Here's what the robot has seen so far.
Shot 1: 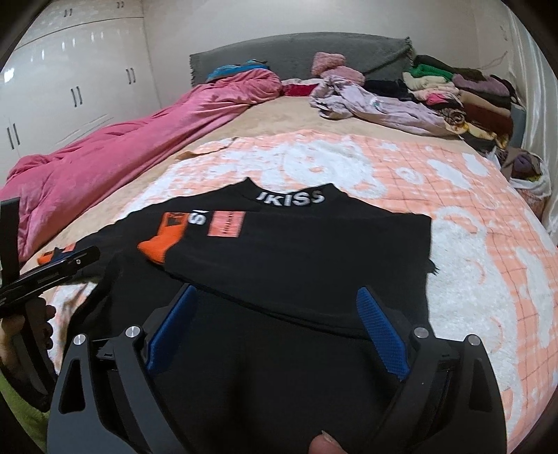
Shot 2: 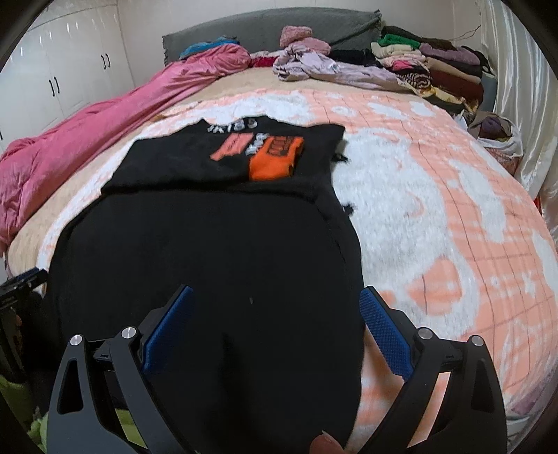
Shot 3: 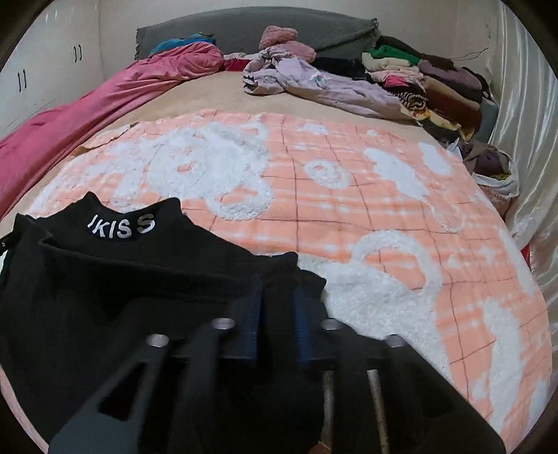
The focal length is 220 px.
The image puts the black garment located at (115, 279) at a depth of 12 cm.
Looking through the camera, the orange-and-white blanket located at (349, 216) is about 21 cm away.
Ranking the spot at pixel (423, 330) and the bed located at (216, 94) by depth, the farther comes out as the bed located at (216, 94).
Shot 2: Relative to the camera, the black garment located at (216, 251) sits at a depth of 18 cm.
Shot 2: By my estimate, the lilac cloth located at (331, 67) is 74 cm from the camera.
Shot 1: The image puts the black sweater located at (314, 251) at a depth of 23 cm.
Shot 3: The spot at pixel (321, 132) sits 37 cm from the camera.
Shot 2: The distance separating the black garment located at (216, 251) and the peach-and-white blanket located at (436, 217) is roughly 22 cm.
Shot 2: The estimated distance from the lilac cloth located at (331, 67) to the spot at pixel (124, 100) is 91 cm.
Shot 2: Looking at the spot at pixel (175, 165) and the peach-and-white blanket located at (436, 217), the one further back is the spot at pixel (175, 165).
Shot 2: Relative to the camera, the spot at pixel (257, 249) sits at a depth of 18 cm.
